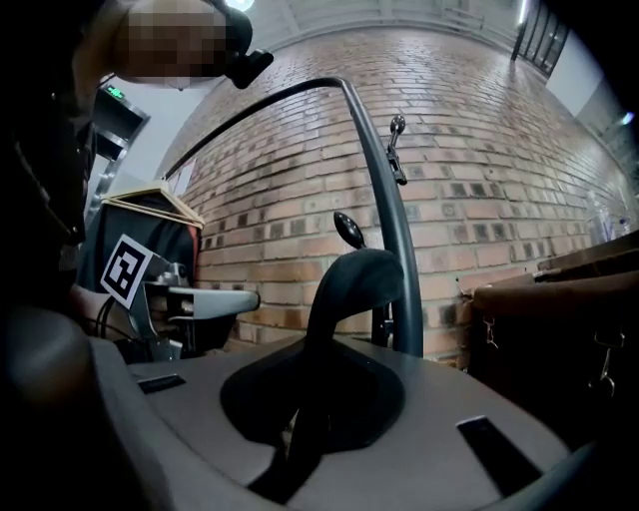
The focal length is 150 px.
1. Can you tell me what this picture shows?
A wide-angle view past a dark gripper shows a brick wall, a curved dark metal bar, a brown case with metal clasps on the right, and a person with a blurred face at the upper left.
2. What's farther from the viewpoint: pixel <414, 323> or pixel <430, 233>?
Pixel <430, 233>.
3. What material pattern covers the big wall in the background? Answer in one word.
Brick
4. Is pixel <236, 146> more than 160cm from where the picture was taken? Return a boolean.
False
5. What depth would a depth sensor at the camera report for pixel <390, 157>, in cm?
Around 13.9cm.
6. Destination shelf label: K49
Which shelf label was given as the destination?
Shelf label K49
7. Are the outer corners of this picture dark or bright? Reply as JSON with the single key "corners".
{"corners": "dark"}
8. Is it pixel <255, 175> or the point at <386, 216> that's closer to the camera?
The point at <386, 216>.
